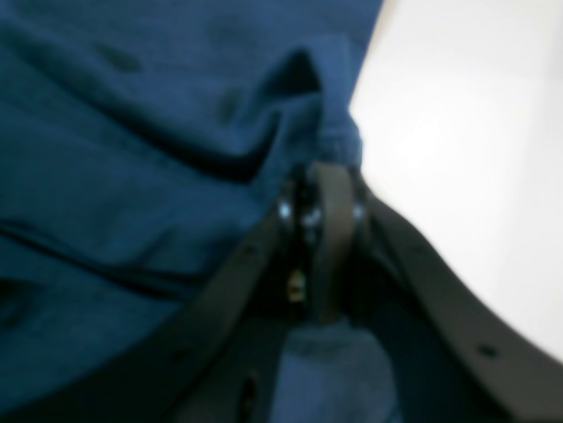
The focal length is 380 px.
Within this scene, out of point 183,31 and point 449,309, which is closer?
point 449,309

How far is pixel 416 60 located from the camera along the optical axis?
170mm

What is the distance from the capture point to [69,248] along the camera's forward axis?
0.130 meters

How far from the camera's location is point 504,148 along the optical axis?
0.170 metres

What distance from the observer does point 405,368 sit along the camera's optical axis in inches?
2.98

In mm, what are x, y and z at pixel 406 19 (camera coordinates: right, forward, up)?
(58, 171, 88)

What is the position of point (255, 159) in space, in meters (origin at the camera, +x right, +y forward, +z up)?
(-0.008, 0.139, 0.018)

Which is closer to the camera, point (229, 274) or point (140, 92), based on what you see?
point (229, 274)

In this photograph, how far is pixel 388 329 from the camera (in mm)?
83

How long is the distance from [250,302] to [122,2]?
0.126 meters

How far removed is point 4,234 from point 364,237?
11.0 cm

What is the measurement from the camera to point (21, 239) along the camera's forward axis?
0.129m

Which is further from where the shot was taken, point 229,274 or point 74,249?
point 74,249

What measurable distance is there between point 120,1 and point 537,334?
222 millimetres

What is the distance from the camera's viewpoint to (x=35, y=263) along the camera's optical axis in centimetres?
12.9

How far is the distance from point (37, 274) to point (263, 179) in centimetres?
7.6

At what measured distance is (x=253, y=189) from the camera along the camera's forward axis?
0.141 m

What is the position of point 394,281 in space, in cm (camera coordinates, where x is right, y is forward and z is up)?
(2.3, 7.6, -1.4)

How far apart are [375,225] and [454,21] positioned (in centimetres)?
13.8

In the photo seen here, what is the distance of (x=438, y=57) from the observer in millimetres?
171

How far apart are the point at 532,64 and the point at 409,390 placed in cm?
18.1
